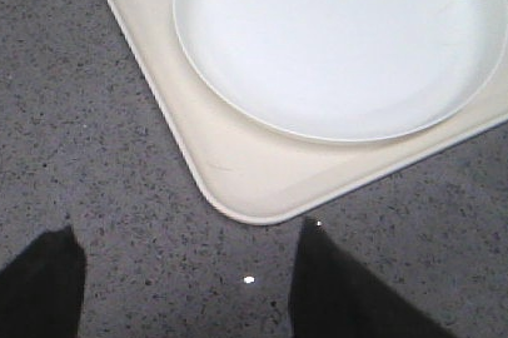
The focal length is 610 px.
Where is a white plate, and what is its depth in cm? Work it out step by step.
Location: (340, 13)
Endpoints: (174, 11), (507, 11)
Span in the image = 507 - 174 = 333 px
True span ≈ 18.4 cm
Distance = focal length · true span / span in the image = 610 · 18.4 / 333 = 33.7 cm
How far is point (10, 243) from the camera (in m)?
0.307
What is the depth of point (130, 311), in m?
0.288
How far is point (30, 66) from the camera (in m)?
0.359
